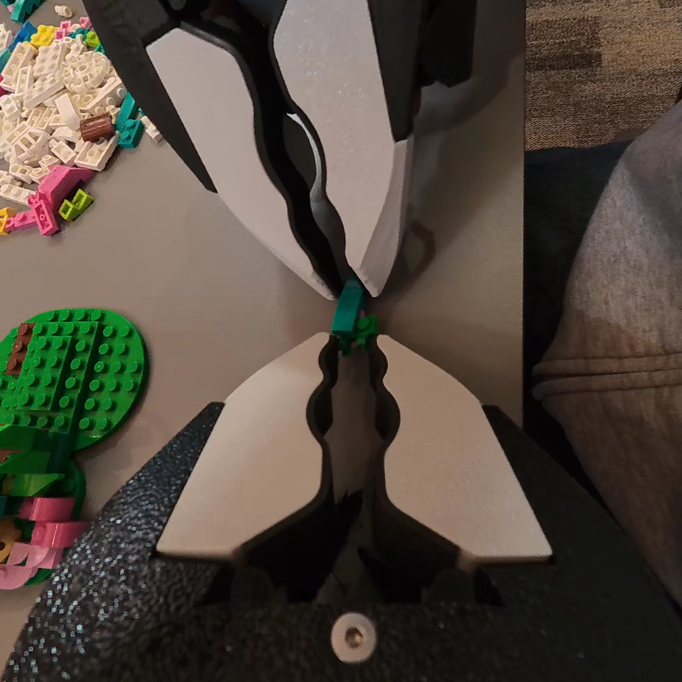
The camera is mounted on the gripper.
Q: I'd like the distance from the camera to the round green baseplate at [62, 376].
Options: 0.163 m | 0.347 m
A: 0.163 m
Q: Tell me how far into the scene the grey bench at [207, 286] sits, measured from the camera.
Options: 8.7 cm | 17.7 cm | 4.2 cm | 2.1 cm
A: 17.7 cm
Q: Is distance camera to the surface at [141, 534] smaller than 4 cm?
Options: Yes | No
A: No
